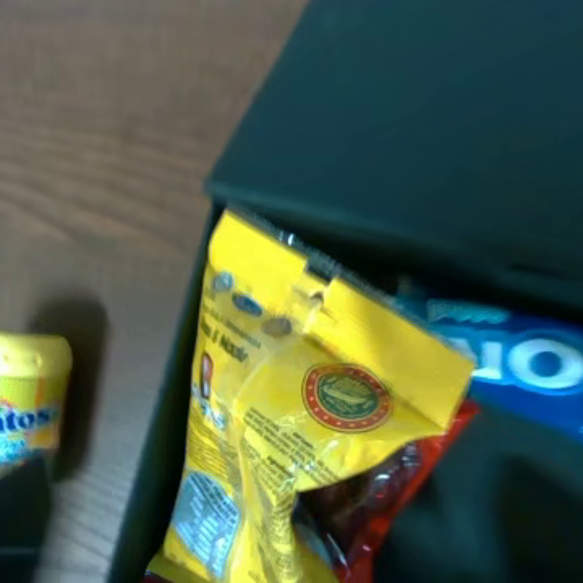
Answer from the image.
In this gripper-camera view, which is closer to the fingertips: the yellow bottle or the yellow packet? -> yellow packet
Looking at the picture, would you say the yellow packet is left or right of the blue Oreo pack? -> left
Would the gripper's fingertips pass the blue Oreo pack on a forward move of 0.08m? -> nope
